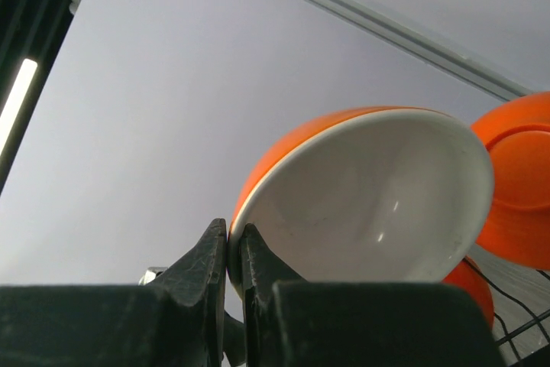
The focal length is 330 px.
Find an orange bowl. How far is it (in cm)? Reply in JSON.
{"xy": [522, 130], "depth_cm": 17.9}
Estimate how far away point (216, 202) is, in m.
0.746
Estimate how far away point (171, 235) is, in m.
0.763
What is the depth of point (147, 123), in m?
0.735
